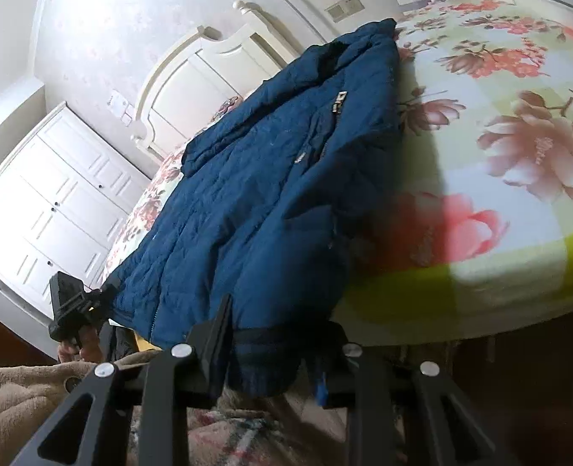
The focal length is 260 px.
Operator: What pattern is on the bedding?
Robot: It has a print of large flowers.
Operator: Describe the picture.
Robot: A dark blue garment with a zipper is held by black grippers over the edge of a bed with floral bedding, with a white headboard and white panelled doors behind.
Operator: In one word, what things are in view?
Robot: Garment, bed, bedding, headboard, doors, grippers, hand, wall
Operator: what's the real distance the cream headboard at column 204, row 77 to the white wardrobe at column 47, row 213
In feet, please.
Robot: 5.8 ft
Operator: From this vantage point, how far off is the cream headboard at column 204, row 77 (feet)?
Robot: 4.4 ft
Operator: what is the distance from camera to the surface at column 164, row 92 minus the distance to the surface at column 293, row 50
In feet, please.
Robot: 1.1 ft
Operator: Need depth of the white wardrobe at column 47, row 213 from the camera. In feet, please.
Robot: 5.1 ft
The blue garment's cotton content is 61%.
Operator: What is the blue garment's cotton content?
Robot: 61% cotton
